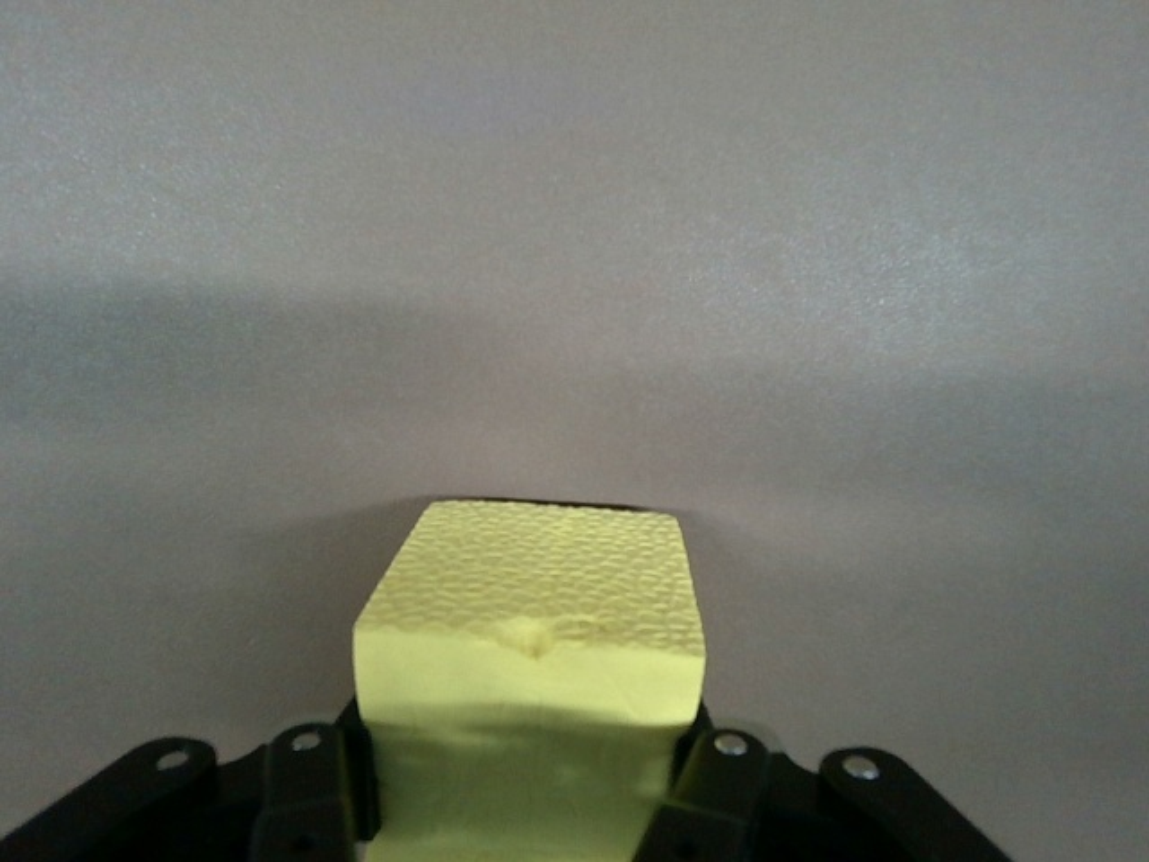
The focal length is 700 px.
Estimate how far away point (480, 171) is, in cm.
15.9
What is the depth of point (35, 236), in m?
0.155
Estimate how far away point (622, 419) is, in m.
0.171
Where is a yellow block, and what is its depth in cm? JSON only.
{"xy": [532, 654], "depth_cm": 11.5}
